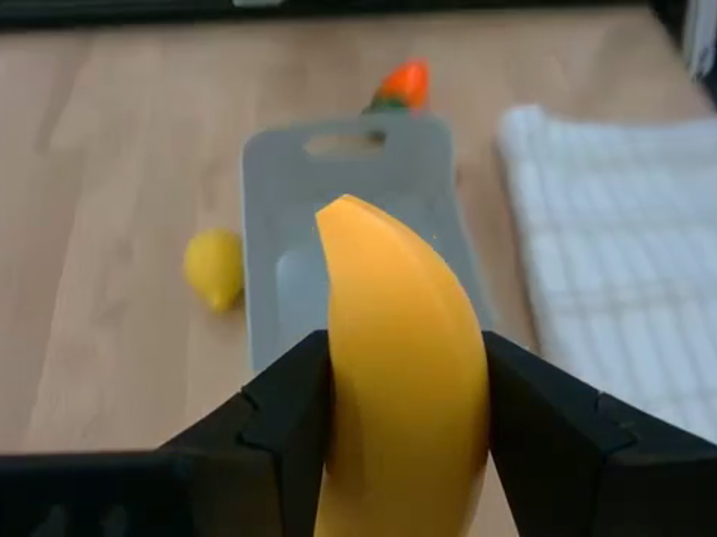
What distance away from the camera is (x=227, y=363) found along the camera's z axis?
322 mm

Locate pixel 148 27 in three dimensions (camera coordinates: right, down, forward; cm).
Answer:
(-20.9, -24.1, 48.4)

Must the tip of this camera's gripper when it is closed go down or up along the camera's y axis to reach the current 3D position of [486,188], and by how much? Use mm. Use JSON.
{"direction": "up", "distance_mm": 85}

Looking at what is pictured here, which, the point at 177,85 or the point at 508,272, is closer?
the point at 508,272

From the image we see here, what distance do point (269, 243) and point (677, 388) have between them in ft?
0.953

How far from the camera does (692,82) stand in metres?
0.463

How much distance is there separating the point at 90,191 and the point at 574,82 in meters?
0.442

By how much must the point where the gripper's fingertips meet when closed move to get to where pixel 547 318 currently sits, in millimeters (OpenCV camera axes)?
(113, 13, 207)

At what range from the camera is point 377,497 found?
0.091 meters

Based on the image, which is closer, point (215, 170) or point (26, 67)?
point (215, 170)

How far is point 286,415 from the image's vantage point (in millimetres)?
68

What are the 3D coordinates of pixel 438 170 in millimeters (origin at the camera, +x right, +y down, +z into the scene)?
(56, -68, 337)

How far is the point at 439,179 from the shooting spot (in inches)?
13.50

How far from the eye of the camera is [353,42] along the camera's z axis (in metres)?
0.479

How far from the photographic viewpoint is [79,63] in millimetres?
457

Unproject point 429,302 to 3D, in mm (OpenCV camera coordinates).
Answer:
(13, 6, 89)

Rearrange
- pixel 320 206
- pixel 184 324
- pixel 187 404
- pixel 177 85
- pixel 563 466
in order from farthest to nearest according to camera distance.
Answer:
pixel 177 85, pixel 320 206, pixel 184 324, pixel 187 404, pixel 563 466

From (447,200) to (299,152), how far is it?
10.8cm

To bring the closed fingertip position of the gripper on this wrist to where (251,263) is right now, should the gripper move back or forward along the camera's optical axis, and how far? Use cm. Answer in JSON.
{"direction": "forward", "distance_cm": 18.8}

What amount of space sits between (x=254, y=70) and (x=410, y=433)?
1.446 ft

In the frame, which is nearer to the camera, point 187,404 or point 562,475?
point 562,475

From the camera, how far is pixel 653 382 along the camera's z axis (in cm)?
30.3

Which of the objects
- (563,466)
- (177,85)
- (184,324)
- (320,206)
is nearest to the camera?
(563,466)

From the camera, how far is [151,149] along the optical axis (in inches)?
16.07

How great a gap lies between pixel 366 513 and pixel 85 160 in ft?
1.334

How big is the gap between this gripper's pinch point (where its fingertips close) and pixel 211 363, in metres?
0.242
